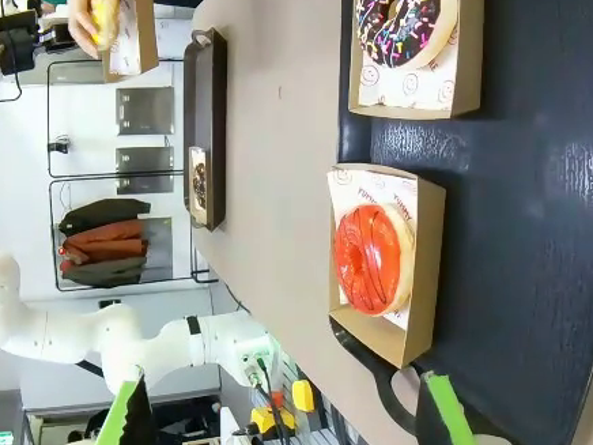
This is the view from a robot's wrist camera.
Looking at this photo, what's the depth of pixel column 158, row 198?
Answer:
418.2cm
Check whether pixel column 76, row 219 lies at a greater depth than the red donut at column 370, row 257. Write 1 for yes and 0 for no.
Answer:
1
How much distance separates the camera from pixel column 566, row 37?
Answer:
24.1cm
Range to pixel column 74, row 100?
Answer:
367.8cm
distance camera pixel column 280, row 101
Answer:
64.7cm
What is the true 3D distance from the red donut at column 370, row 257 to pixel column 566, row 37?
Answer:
22.1cm
